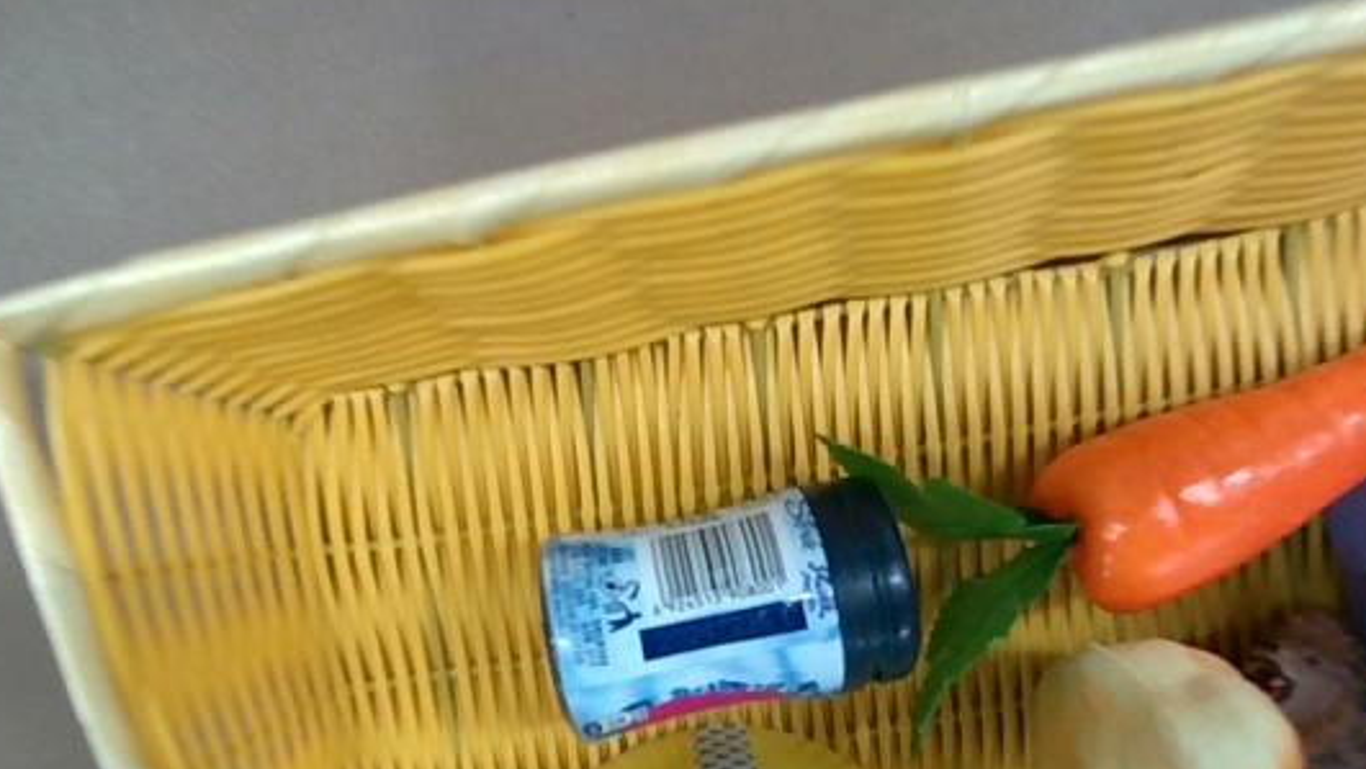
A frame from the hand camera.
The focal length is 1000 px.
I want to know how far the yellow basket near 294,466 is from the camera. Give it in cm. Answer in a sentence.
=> Along the camera's viewing axis, the yellow basket near 294,466 is 24.4 cm out.
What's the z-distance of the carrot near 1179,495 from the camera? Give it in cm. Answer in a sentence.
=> The carrot near 1179,495 has a depth from the camera of 21.5 cm.
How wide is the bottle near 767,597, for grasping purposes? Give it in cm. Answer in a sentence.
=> The real width of the bottle near 767,597 is roughly 4.2 cm.
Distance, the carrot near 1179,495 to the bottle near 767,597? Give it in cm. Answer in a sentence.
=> The carrot near 1179,495 and the bottle near 767,597 sit about 9.3 cm from each other.
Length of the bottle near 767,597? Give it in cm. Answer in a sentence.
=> At full length, the bottle near 767,597 measures close to 7.8 cm.
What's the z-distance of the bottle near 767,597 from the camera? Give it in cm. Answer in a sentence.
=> The depth of the bottle near 767,597 is 21.0 cm.
